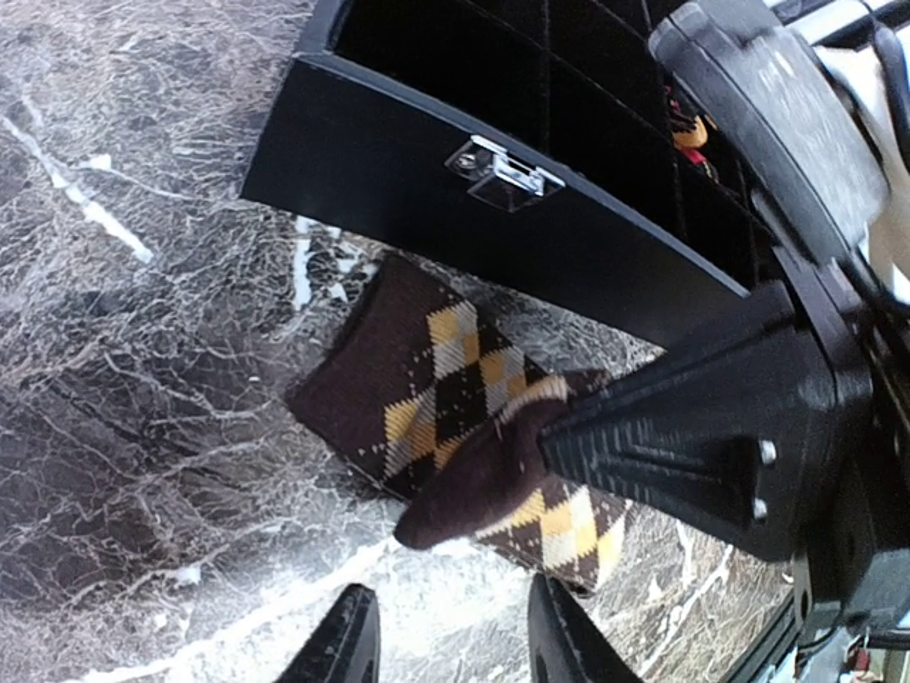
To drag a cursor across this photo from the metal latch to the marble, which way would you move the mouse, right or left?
Left.
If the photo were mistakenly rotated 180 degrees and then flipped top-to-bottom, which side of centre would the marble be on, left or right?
Right.
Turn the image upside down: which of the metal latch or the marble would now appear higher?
The marble.
